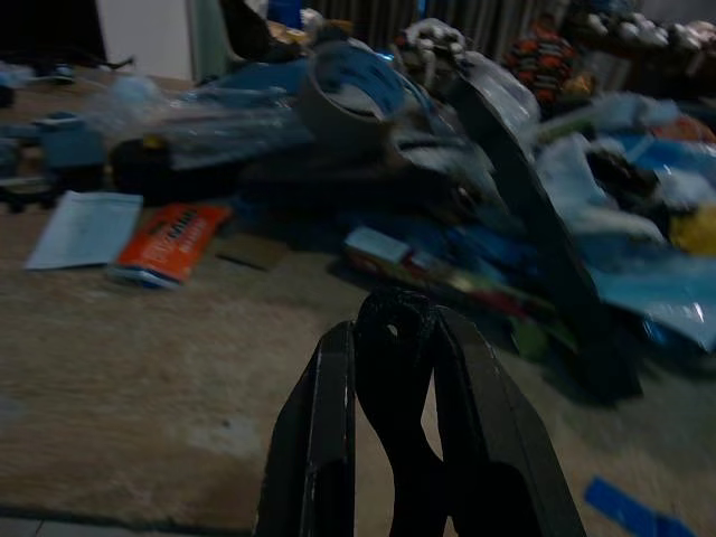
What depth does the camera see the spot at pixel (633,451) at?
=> 0.205 m.
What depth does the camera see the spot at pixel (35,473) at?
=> 0.171 m.
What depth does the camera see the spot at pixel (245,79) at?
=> 0.403 m.
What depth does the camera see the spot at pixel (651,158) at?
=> 0.289 m.
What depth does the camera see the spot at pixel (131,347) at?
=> 0.226 m.
